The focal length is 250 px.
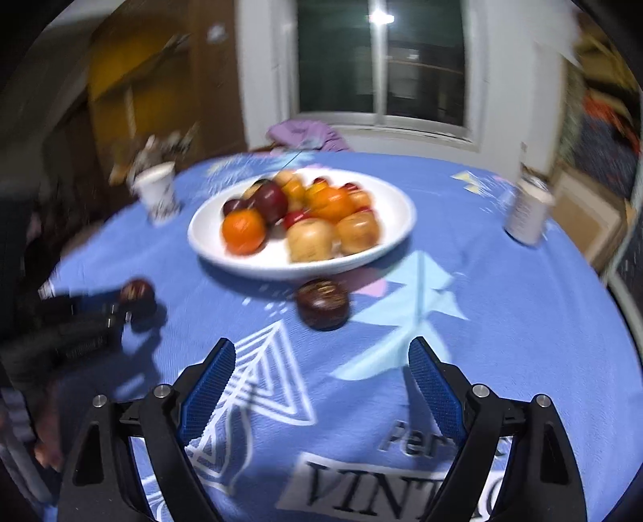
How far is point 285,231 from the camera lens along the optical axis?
255 mm

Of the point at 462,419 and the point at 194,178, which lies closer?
the point at 462,419

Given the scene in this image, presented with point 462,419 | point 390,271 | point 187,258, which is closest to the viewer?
point 462,419

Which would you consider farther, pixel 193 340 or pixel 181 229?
pixel 181 229

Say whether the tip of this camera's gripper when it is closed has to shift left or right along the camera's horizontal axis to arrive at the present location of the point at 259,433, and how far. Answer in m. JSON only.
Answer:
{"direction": "left", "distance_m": 0.039}

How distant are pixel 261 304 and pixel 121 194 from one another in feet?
5.268

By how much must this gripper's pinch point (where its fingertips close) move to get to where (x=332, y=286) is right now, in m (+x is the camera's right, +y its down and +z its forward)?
(0.005, -0.027, 0.056)

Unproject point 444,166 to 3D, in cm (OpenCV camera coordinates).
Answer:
(29.2, -26.1, 50.5)

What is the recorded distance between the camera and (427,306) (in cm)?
19.3

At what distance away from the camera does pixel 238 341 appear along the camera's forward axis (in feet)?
0.571

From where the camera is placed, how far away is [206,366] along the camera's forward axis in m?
0.086

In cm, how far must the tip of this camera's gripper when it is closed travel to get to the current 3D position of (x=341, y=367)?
3.7

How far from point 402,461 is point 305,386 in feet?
0.250

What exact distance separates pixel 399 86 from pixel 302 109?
0.614m

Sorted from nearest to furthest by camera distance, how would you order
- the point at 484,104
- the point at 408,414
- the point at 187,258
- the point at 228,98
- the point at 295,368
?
the point at 408,414 < the point at 295,368 < the point at 187,258 < the point at 484,104 < the point at 228,98

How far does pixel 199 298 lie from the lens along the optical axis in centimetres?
20.9

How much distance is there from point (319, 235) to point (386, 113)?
54.21 inches

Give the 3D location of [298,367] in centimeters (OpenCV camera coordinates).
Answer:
(-1.7, 6.2, 15.7)

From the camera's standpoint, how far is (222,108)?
3.416ft

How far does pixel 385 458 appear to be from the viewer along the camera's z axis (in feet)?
0.346

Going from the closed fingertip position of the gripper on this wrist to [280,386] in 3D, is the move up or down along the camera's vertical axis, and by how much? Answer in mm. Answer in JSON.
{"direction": "down", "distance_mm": 35}

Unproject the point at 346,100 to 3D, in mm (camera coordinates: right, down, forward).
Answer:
(136, -1035, 1209)

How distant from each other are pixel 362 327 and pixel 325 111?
4.989 feet

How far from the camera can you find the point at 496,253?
0.247 metres

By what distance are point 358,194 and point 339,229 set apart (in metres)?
0.083

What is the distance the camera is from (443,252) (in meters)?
0.250
